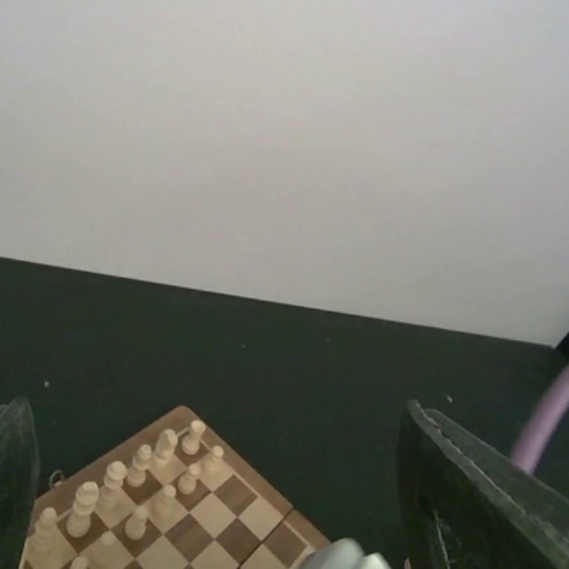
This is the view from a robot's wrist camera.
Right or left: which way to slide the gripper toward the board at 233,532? right
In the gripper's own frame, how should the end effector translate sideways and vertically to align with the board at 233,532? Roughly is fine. 1 centimeter to the right, 35 centimeters down
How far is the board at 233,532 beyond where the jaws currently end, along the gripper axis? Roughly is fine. ~24 centimeters
